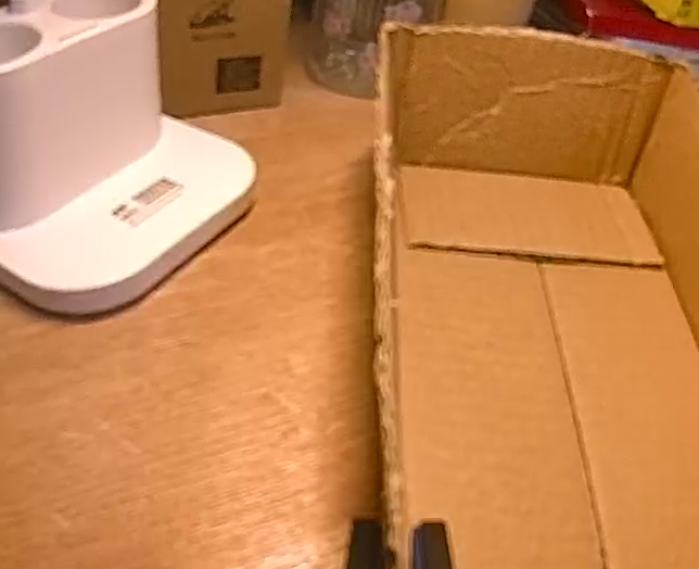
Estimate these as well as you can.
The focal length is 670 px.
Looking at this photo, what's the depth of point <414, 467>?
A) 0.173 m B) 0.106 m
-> A
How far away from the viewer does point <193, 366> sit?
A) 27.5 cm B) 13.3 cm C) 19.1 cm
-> C
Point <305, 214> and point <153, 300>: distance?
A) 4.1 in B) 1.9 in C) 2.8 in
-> C
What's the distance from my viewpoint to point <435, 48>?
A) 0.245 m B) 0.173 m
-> A
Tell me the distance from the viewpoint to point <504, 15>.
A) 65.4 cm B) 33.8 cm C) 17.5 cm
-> B
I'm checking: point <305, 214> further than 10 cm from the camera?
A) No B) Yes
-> B
